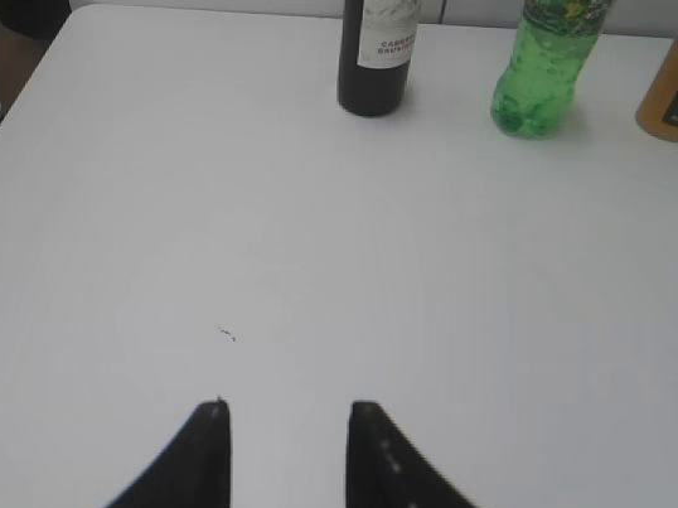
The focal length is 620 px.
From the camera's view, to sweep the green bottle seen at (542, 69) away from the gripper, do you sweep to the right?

yes

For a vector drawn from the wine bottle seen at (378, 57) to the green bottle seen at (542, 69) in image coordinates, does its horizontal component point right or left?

right

